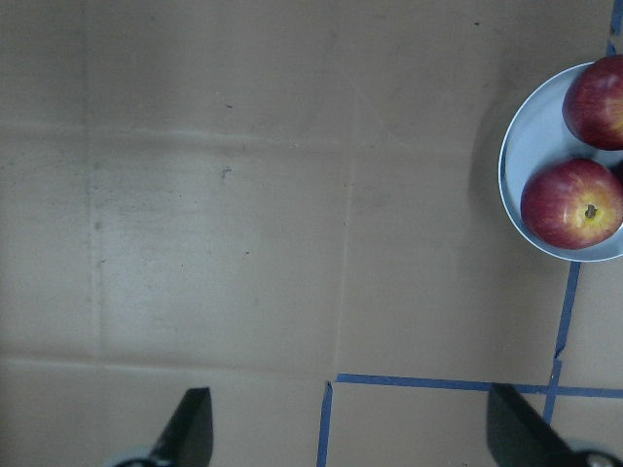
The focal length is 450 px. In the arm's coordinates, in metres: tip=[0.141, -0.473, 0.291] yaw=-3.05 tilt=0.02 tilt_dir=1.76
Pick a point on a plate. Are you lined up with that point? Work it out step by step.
Plate: pixel (531, 165)
Going straight down, the gripper lands at: (327, 257)
Offset right in the picture ≈ 0.196 m
Offset up in the picture ≈ 0.084 m
Picture right, in the arm's axes = (cos(yaw), sin(yaw)) = (cos(-3.05), sin(-3.05)) = (-0.996, -0.091)
Picture up, in the arm's axes = (-sin(yaw), cos(yaw)) = (0.091, -0.996)
Move = offset right × picture right + offset up × picture up = 0.196 × (-0.996, -0.091) + 0.084 × (0.091, -0.996) = (-0.188, -0.102) m
New position = tip + move = (0.141, -0.473) + (-0.188, -0.102) = (-0.047, -0.575) m
Distance to move = √((-0.188)² + (-0.102)²) = 0.214 m
Lined up (within 0.02 m)? 0.214 ≥ 0.02, so no
